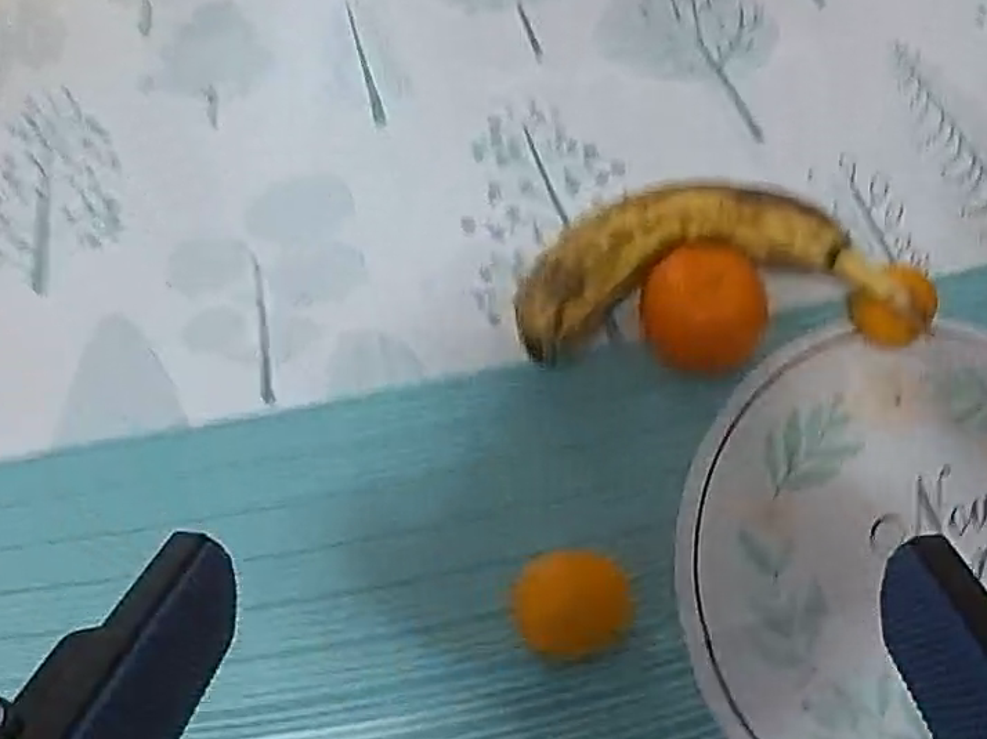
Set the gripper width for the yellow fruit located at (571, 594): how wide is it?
approx. 3.5cm
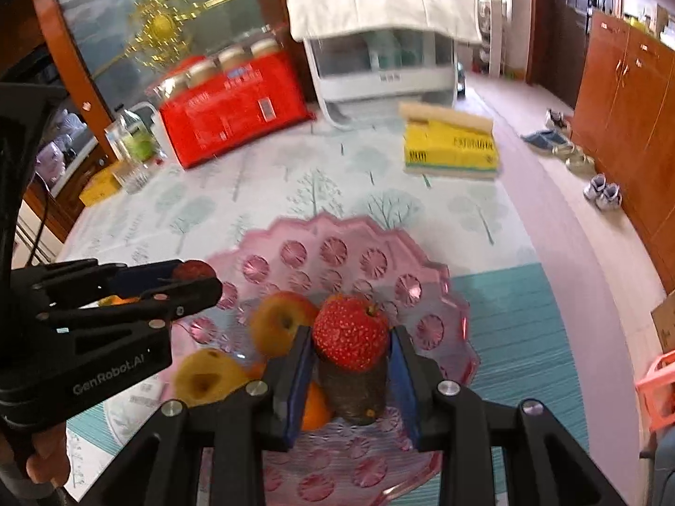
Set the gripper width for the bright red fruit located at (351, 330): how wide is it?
approx. 3.1cm
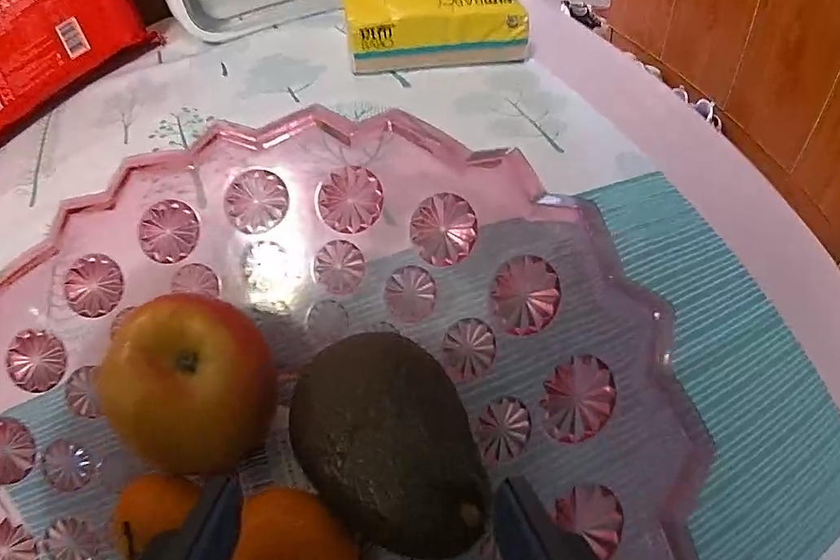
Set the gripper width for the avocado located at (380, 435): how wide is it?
approx. 5.1cm
